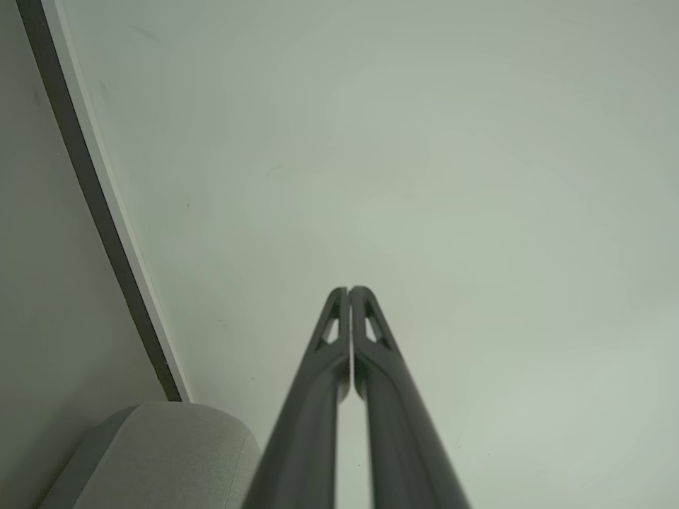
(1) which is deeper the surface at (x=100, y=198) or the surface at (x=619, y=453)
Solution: The surface at (x=619, y=453).
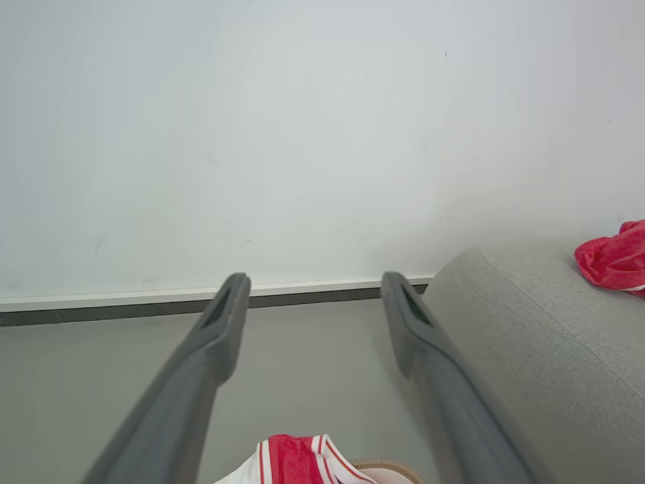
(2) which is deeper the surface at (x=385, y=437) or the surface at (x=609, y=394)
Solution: The surface at (x=385, y=437).
